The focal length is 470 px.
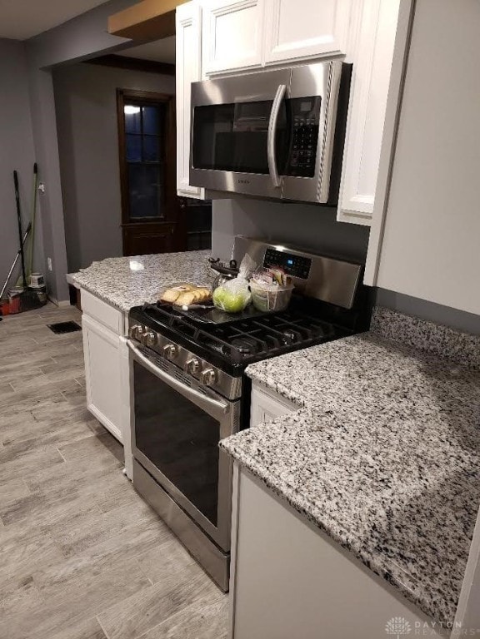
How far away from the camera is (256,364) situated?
1.50 meters

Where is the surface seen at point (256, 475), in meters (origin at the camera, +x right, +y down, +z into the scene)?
(0.04, 0.34, 1.04)

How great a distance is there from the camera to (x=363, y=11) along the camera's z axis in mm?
1335

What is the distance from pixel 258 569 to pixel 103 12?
358 centimetres

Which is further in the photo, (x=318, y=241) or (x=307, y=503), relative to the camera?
(x=318, y=241)

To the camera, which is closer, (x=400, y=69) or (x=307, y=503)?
(x=400, y=69)

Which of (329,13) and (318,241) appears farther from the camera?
(318,241)

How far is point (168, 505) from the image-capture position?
1.97m

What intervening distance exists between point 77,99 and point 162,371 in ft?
13.3

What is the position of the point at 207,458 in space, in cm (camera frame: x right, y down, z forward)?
(-11, 49, 167)

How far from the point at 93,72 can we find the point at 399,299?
4.39 metres

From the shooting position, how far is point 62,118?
4707 mm

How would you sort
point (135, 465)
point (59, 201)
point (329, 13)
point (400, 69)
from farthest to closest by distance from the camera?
point (59, 201) > point (135, 465) > point (329, 13) > point (400, 69)

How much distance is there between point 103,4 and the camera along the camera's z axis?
10.5 feet

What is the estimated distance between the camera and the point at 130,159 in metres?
5.34

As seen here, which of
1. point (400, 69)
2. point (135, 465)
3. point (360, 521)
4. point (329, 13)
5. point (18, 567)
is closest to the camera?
point (400, 69)

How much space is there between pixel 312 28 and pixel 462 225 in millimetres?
1133

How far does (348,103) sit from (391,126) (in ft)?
2.64

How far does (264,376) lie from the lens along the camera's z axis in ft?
4.67

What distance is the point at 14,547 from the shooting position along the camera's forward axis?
192 cm

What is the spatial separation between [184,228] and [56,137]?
1852mm

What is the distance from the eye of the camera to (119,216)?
17.4 ft

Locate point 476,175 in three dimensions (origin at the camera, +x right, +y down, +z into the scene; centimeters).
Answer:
(32, -20, 65)
